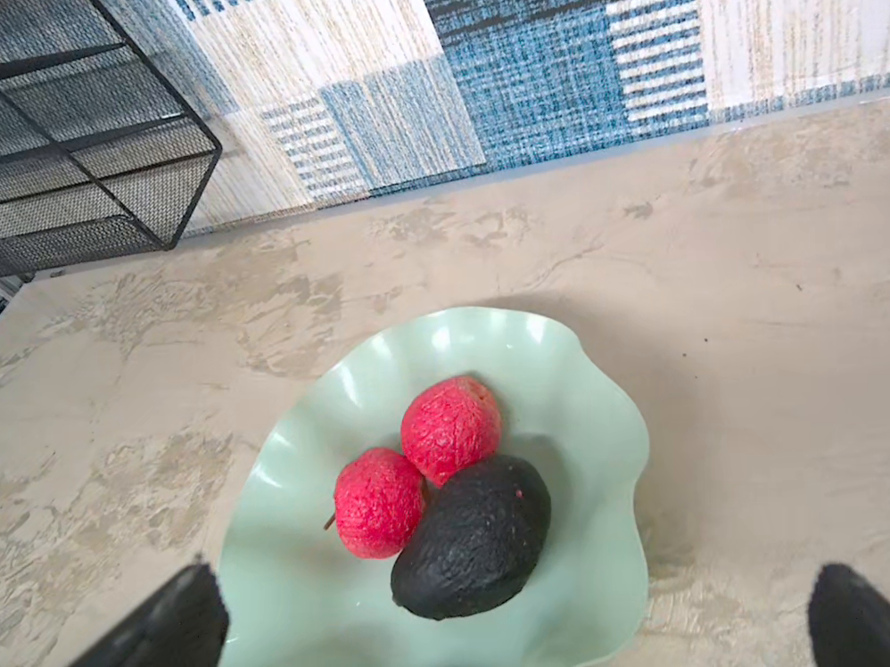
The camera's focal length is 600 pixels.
1. In terms of width, is the avocado larger than 4 inches? True or false?
false
2. Toward the red fruit at [450, 424], how far does the avocado at [468, 558] need to go in each camera direction: left/right, up/down, forward/back? Give it in inches. Count left and down and forward as positive.
[0.5, -1.9, 1.8]
